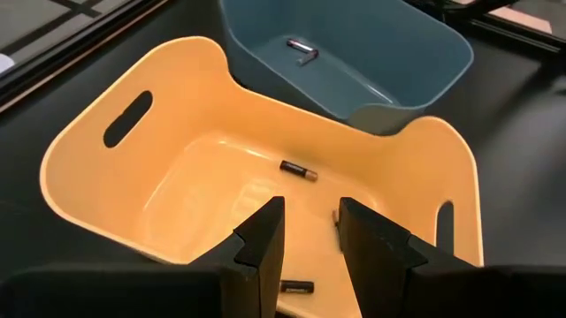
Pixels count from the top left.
From the tips of the fingers, how far forward along the approach axis is the dark batteries at pixel (297, 170)? Measure in m.
=> Roughly 0.21 m.
State the distance between the gripper fingertips and the pale silvery battery at pixel (302, 49). Measure in m.
=> Roughly 0.41 m.
aim check on the dark batteries at pixel (297, 170), tolerance 0.033 m
Yes or no?
=> No.
